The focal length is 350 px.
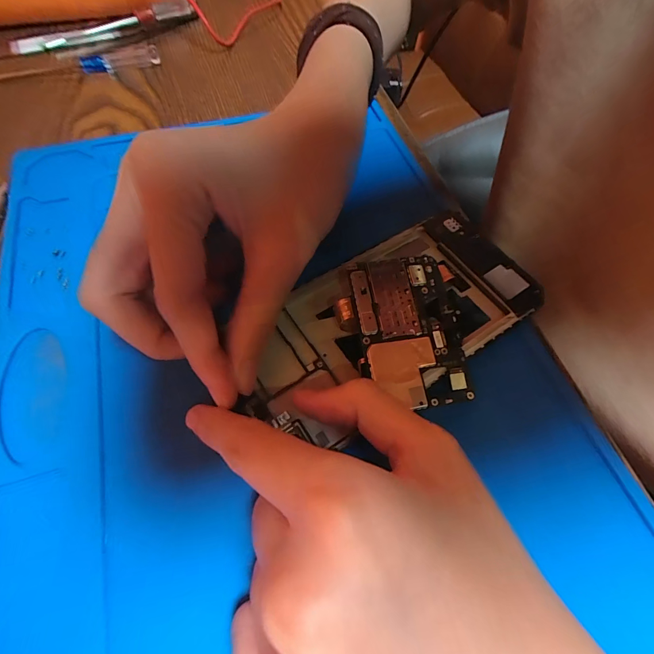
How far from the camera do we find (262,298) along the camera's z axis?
5.05 inches

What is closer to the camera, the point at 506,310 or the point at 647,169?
the point at 506,310

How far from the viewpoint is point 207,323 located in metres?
0.116

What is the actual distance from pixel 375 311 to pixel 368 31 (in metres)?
0.155

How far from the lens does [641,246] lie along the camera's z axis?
0.216 m

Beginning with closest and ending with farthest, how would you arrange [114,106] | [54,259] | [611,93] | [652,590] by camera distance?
[652,590] → [54,259] → [611,93] → [114,106]

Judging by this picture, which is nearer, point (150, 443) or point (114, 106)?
point (150, 443)

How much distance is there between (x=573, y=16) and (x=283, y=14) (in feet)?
0.810

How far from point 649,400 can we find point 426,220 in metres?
0.172

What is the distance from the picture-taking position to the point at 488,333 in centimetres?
15.2

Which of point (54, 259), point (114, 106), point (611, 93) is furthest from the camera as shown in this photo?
point (114, 106)

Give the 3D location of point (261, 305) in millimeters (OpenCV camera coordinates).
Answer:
(-24, -8, 128)

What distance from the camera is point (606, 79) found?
0.191 metres

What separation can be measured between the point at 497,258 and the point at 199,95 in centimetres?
23.1

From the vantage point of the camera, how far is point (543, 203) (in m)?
0.248

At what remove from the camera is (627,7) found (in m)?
0.171

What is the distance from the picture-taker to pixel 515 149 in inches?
9.44

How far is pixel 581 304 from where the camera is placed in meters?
0.248

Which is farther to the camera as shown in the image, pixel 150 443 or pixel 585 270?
pixel 585 270

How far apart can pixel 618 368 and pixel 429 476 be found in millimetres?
204

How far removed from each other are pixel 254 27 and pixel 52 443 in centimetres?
34.7

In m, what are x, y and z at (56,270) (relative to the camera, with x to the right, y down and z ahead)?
(-0.131, -0.027, 0.168)

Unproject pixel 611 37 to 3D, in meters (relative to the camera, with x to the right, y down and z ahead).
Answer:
(0.147, -0.150, 0.179)
